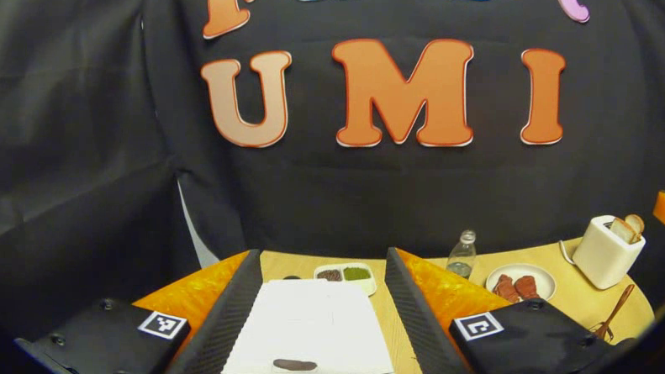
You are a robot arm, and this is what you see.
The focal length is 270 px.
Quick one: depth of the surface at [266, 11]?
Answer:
63.7 cm
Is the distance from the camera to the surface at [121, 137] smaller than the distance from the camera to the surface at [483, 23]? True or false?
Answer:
false
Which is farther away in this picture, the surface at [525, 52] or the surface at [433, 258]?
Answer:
the surface at [433, 258]
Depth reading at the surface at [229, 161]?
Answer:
94.2 cm
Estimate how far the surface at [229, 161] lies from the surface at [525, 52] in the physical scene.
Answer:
105.7 cm
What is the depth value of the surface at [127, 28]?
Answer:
63.4 cm
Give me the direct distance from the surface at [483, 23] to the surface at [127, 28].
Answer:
124.5 cm
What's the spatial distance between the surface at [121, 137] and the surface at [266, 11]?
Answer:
68.2 cm
